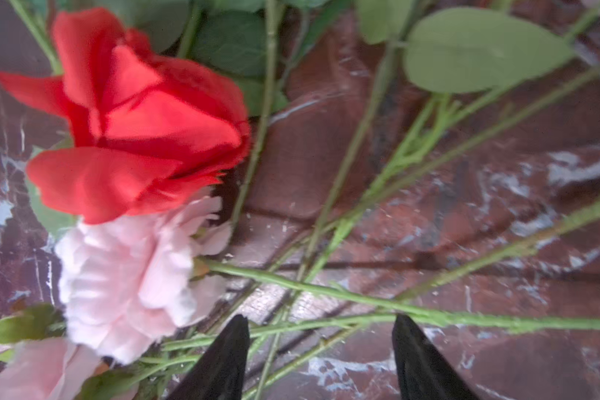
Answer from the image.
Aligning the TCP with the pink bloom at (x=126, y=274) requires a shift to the left.
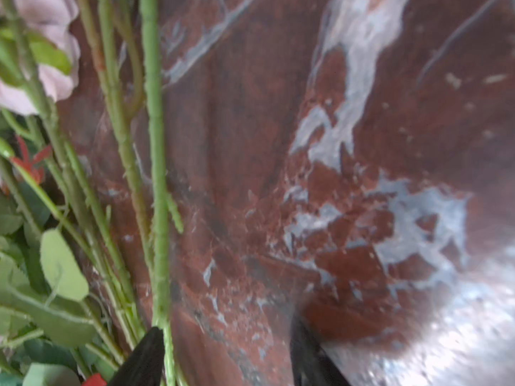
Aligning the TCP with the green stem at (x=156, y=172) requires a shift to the left.
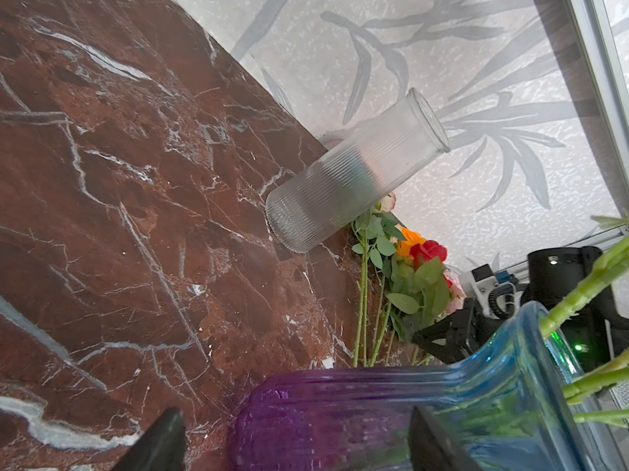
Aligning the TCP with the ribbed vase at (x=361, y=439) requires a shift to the right.
